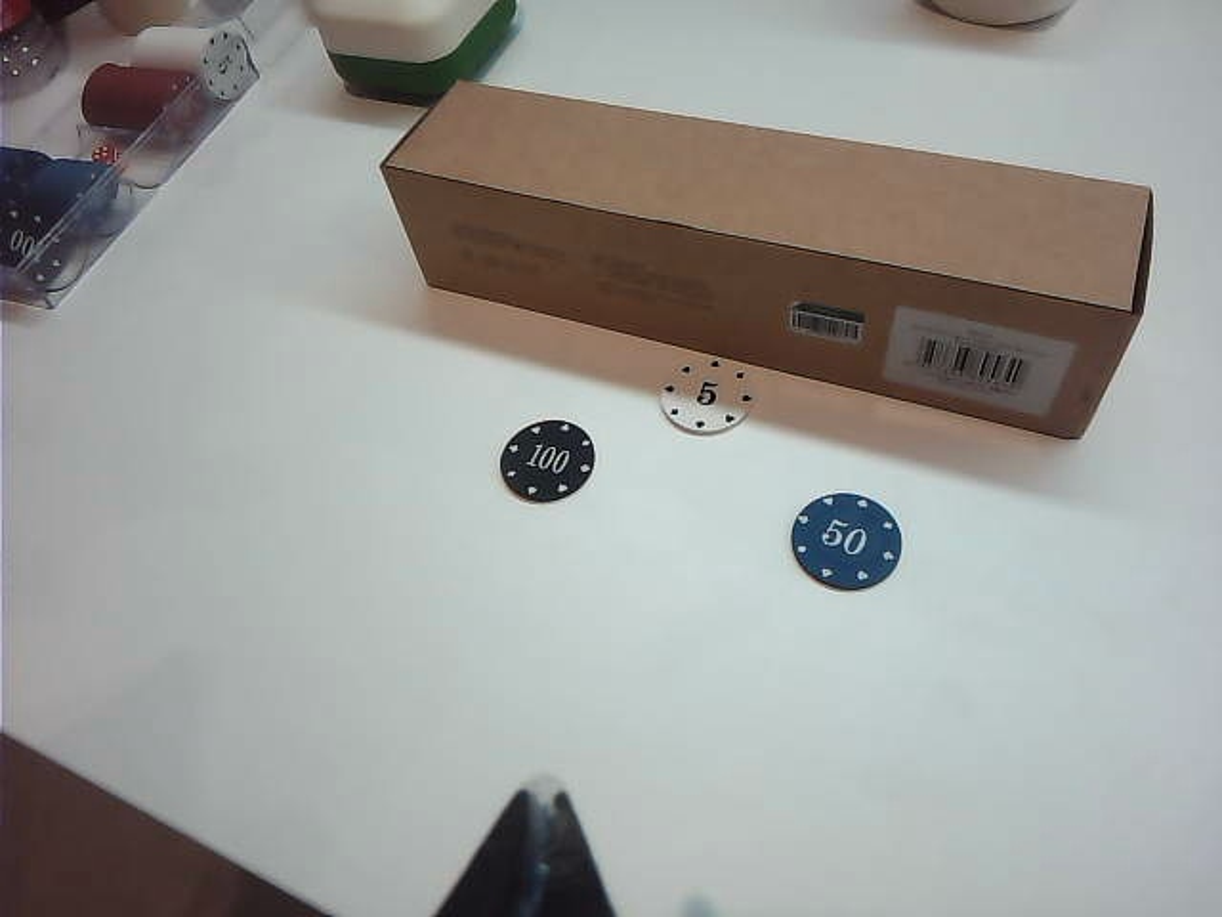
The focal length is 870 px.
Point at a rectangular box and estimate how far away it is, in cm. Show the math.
Pixel: (764, 213)
Edge pixels: (392, 199), (1141, 318)
Span in pixels = √((1141 - 392)² + (318 - 199)²) = 758 px
Actual span ≈ 28.9 cm
Depth = focal length × actual span / span in pixels = 870 × 28.9 / 758 = 33.2 cm
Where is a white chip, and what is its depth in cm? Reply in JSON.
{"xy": [707, 398], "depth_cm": 35.6}
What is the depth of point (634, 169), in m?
0.34
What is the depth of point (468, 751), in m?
0.29
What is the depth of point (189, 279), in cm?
44.0
